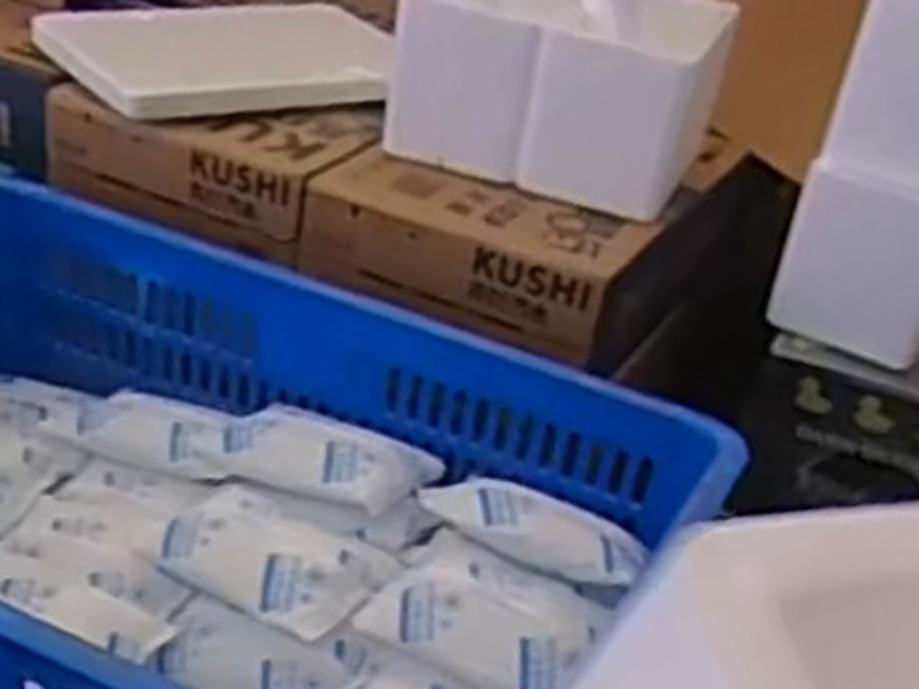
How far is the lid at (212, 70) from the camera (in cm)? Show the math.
Opposite edges: (42, 54), (394, 43)
True size ≈ 32.7 cm
Size in pixels = √((394 - 42)² + (54 - 43)²) = 352 px
Focal length ≈ 1400 px
Depth = focal length × true size / size in pixels = 1400 × 32.7 / 352 = 130.1 cm
